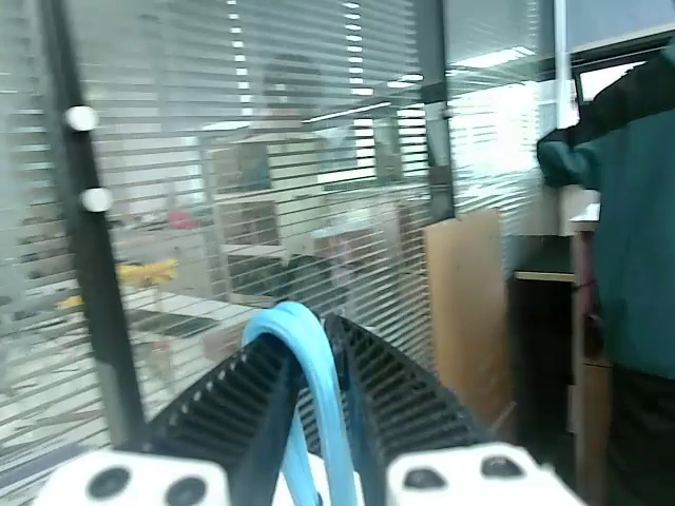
Check which of point (150, 269) and point (495, 469) is farther from the camera. Answer in a sentence. Point (150, 269) lies farther out.
What's the distance from my viewpoint to point (476, 89)? (in cm) A rough figure will do. Answer in a sentence. That's 146 cm.
How far is point (37, 306) from me, looking through this camera? (in cm) A rough figure will do. Tell me briefly. Close to 62 cm.
Measure how far point (150, 269) and point (570, 203) are from each other. (in cm) A rough figure will do. Answer in a sentence. It comes to 179 cm.
